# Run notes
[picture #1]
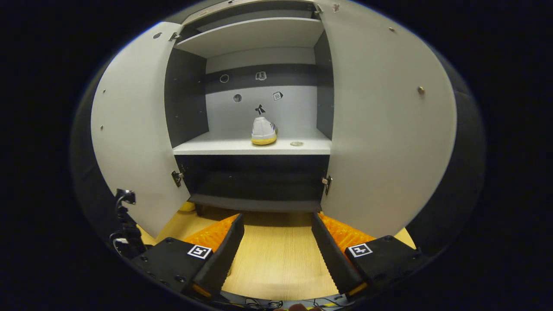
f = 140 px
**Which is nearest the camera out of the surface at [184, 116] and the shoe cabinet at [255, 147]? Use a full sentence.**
Weighing the surface at [184, 116] against the shoe cabinet at [255, 147] for camera distance, the nearer is the shoe cabinet at [255, 147].

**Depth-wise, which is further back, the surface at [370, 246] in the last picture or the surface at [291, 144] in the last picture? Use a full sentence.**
From the camera's viewpoint, the farther of the surface at [370, 246] in the last picture and the surface at [291, 144] in the last picture is the surface at [291, 144] in the last picture.

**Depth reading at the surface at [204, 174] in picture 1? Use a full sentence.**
The camera sees the surface at [204, 174] in picture 1 at a depth of 52.5 cm.

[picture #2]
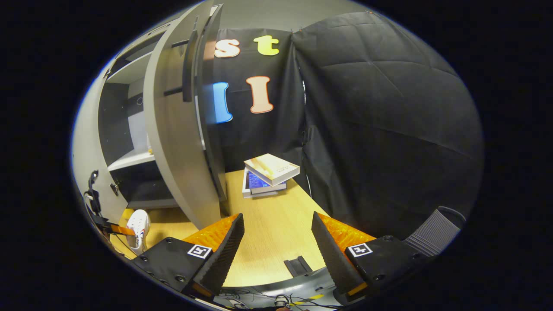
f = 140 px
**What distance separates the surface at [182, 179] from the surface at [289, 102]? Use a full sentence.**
The surface at [182, 179] and the surface at [289, 102] sit about 92.1 cm from each other.

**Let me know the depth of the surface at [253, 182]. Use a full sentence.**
The surface at [253, 182] sits 59.8 cm from the camera.

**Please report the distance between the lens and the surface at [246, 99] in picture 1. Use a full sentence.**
The camera depth at the surface at [246, 99] in picture 1 is 52.2 cm.

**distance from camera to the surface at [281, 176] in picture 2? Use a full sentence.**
The estimated depth of the surface at [281, 176] in picture 2 from the camera is 56.7 cm.

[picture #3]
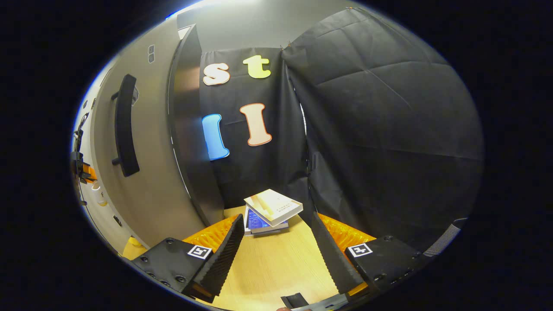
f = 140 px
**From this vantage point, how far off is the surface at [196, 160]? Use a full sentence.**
The depth of the surface at [196, 160] is 37.7 cm.

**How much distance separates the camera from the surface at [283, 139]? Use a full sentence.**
In this image, the depth of the surface at [283, 139] is roughly 91.5 cm.

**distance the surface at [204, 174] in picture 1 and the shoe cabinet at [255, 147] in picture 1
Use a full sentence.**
The distance from the surface at [204, 174] in picture 1 to the shoe cabinet at [255, 147] in picture 1 is 34.7 cm.

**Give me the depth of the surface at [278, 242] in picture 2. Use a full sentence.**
The surface at [278, 242] in picture 2 has a depth from the camera of 36.1 cm.

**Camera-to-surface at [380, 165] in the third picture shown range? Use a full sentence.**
Measured from the camera, the surface at [380, 165] in the third picture shown is 44.0 cm away.

